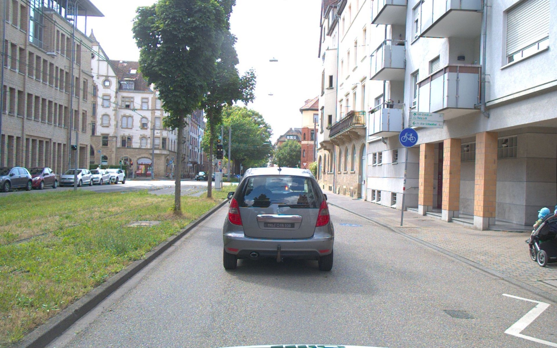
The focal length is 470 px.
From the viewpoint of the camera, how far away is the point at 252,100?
2341 centimetres

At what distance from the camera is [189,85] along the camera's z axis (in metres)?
13.8

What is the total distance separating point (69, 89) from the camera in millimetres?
46796

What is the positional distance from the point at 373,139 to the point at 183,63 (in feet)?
52.8

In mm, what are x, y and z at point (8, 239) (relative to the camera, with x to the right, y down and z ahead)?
(-5476, 1302, 9335)

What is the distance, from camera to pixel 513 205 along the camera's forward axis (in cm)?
1479

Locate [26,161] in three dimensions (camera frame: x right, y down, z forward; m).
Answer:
(-21.36, -0.80, 39.05)

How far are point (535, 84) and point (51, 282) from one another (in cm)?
1121

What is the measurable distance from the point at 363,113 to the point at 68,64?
1246 inches

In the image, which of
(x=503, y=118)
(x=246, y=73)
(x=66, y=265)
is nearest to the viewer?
(x=66, y=265)

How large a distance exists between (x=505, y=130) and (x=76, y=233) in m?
13.1

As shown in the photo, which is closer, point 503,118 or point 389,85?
point 503,118

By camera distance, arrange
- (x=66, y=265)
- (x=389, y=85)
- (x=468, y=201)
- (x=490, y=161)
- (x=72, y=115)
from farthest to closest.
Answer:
(x=72, y=115), (x=389, y=85), (x=468, y=201), (x=490, y=161), (x=66, y=265)

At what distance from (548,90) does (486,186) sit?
12.3ft

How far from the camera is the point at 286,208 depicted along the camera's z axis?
23.0ft

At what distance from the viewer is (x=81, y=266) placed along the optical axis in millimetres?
6833

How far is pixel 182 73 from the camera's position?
45.0 feet

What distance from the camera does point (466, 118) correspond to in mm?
15268

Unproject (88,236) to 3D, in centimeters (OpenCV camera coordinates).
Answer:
(-407, 130, 978)

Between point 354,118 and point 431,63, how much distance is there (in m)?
11.6

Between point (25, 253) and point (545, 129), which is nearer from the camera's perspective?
point (25, 253)

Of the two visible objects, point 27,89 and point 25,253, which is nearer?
point 25,253

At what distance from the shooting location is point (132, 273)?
22.3ft
